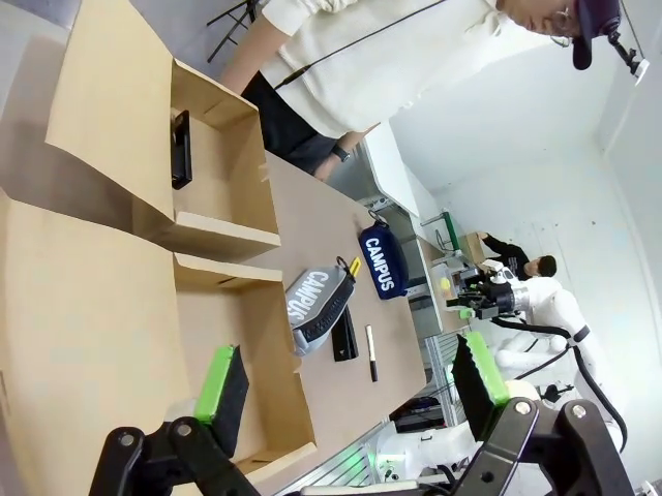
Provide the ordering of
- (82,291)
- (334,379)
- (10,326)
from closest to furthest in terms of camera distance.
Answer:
(10,326) < (82,291) < (334,379)

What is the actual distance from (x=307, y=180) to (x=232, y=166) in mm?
303

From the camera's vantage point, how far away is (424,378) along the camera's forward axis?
1150 millimetres

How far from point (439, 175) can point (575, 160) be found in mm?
1375

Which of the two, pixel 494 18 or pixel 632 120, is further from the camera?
pixel 632 120

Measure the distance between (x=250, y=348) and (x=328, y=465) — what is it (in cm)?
48.0

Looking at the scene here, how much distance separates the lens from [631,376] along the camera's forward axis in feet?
7.594

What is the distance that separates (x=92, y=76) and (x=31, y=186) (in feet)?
0.492

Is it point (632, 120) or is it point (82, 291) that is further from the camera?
point (632, 120)

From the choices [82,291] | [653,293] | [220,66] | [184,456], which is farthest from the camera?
[653,293]

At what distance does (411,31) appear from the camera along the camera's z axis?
2.122ft

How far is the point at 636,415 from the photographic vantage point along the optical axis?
7.213ft

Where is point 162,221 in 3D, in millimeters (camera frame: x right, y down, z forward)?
(-180, -34, 372)

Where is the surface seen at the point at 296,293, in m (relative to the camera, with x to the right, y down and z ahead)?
(-0.060, 0.069, 0.635)

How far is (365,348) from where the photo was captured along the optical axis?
0.853 meters

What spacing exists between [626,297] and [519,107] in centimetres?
184.3

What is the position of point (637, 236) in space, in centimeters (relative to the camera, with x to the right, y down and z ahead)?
(272.4, -15.6, 254.2)

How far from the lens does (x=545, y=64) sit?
2.040 meters

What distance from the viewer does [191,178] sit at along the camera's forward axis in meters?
0.486

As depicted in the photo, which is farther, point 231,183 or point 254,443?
point 231,183

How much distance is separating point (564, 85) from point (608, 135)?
35.27 inches

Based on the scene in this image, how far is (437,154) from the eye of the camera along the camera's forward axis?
2.900 m

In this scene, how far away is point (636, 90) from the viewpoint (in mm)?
1961
